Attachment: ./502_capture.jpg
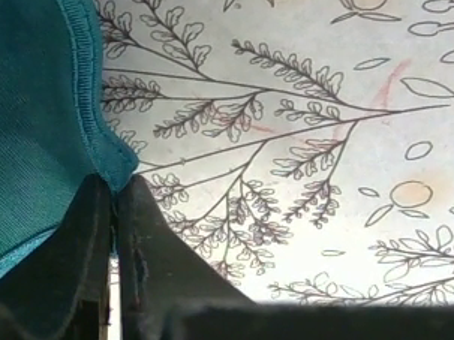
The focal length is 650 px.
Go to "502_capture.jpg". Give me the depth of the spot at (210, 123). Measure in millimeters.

About 150 millimetres

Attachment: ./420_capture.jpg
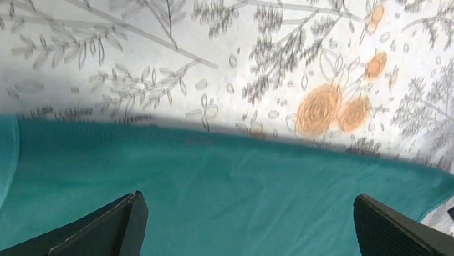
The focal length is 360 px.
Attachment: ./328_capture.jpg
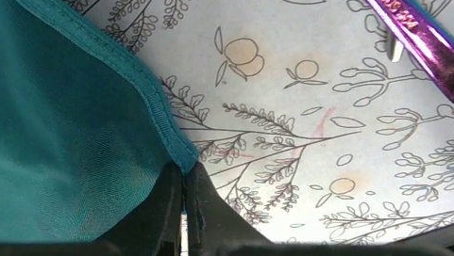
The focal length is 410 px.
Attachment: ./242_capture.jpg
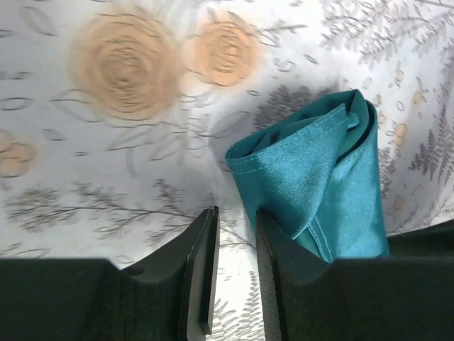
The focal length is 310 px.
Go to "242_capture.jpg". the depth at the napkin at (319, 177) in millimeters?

About 135 millimetres

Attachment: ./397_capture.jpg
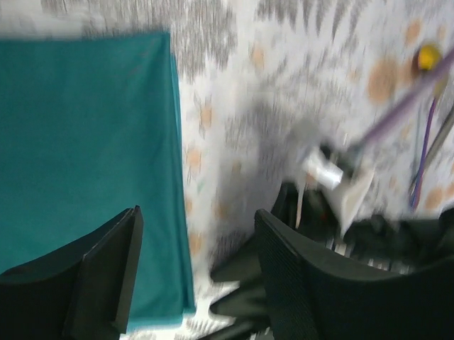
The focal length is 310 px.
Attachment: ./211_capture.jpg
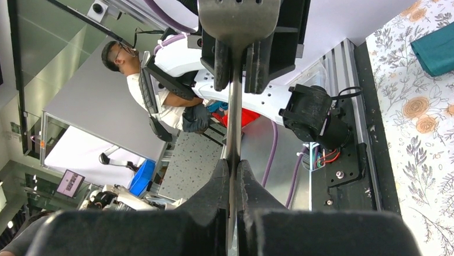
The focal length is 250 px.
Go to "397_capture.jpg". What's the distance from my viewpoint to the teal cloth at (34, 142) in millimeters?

About 185 millimetres

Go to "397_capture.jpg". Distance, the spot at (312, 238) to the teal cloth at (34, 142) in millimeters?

About 196 millimetres

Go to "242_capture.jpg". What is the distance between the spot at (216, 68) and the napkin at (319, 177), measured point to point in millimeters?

About 65 millimetres

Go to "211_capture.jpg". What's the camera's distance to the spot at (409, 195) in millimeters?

About 345 millimetres

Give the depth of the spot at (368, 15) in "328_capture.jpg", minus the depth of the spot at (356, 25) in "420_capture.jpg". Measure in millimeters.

-108 millimetres

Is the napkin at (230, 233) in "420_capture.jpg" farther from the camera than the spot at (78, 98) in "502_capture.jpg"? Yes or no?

Yes

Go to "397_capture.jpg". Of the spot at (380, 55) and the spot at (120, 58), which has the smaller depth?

The spot at (120, 58)

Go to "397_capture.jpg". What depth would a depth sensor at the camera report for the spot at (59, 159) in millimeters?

About 195 millimetres

